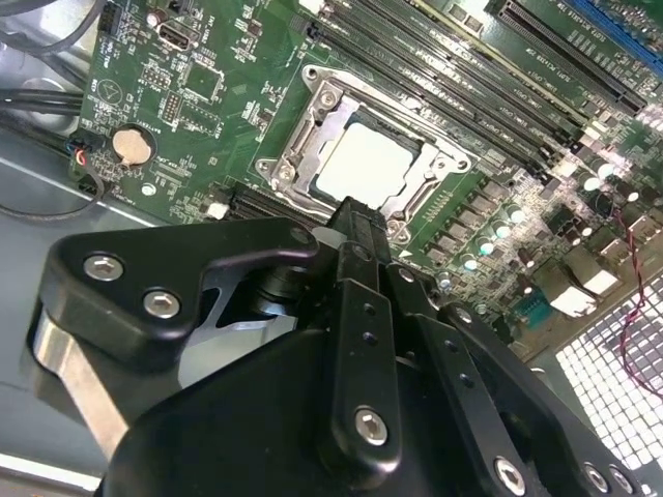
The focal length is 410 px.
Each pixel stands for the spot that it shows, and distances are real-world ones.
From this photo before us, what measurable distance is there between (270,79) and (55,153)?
14.4 cm

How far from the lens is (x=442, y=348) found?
0.305 feet

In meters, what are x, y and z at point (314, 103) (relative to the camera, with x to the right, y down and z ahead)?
(-0.008, -0.072, 0.207)

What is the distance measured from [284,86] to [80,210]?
12.6 centimetres

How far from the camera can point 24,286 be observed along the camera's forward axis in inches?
7.00

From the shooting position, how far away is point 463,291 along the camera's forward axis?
282 millimetres

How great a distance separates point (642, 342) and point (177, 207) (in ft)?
0.891

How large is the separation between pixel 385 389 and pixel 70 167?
0.777ft

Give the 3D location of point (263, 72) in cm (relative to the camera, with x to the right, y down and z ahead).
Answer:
(-3.3, -8.6, 20.3)

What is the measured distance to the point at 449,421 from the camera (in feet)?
0.248

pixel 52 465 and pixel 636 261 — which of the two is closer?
pixel 52 465

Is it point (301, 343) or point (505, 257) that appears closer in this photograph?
point (301, 343)

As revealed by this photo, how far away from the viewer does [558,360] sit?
25.7cm

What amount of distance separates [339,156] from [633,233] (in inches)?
6.88

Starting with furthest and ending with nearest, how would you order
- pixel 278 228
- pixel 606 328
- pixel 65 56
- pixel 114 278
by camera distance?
pixel 606 328 > pixel 65 56 > pixel 278 228 > pixel 114 278

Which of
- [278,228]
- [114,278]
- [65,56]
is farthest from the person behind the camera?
[65,56]

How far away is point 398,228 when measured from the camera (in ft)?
0.811

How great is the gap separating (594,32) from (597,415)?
0.197 m

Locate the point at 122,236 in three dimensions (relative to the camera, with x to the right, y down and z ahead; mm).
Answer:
(-41, -2, 81)

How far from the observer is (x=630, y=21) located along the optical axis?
16.2cm

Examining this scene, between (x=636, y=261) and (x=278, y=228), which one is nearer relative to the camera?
(x=278, y=228)

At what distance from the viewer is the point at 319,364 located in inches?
3.22

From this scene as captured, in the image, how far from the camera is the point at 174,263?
8.2cm
